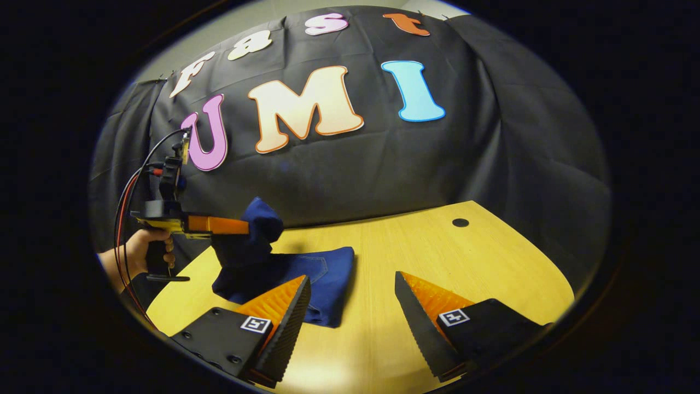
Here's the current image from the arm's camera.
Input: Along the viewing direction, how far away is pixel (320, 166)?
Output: about 53.4 cm
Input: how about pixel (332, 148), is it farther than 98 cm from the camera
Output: nope
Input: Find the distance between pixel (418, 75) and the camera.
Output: about 40.0 cm
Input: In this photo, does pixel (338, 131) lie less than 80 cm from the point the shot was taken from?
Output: yep
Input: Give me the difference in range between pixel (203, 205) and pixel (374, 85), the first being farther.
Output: about 14.6 cm
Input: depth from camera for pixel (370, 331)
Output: about 21.4 cm
